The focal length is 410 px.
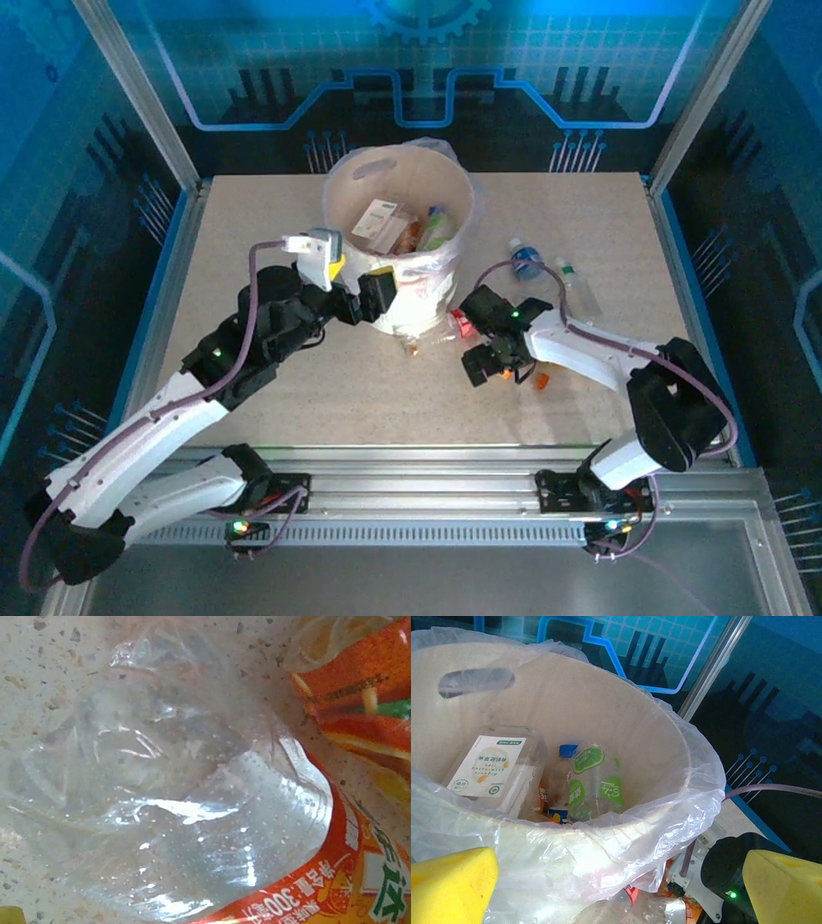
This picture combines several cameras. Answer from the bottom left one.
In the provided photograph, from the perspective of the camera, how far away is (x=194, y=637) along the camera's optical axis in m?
0.116

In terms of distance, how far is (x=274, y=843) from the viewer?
7.6cm

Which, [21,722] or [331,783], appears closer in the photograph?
[331,783]

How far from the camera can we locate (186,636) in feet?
0.379

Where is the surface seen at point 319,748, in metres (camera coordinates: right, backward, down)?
(0.036, -0.130, -0.007)

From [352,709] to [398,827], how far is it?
75 mm

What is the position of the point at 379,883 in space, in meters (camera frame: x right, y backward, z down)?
(0.036, -0.085, 0.024)

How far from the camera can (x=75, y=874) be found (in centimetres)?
13.1

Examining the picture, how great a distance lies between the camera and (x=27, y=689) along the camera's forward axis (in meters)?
0.116

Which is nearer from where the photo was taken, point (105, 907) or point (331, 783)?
point (331, 783)

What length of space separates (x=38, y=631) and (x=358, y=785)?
4.21 inches

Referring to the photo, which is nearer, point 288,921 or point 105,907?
point 288,921

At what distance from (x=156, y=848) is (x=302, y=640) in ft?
0.187

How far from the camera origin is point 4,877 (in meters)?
0.128

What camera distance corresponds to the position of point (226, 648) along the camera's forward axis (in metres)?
0.120

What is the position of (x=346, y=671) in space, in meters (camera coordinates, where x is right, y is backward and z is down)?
(0.027, -0.079, -0.019)

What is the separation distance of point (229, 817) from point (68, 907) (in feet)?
0.270

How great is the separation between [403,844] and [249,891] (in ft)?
0.292

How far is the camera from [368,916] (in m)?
0.084

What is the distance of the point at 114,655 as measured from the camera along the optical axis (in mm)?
114

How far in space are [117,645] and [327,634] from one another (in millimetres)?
59
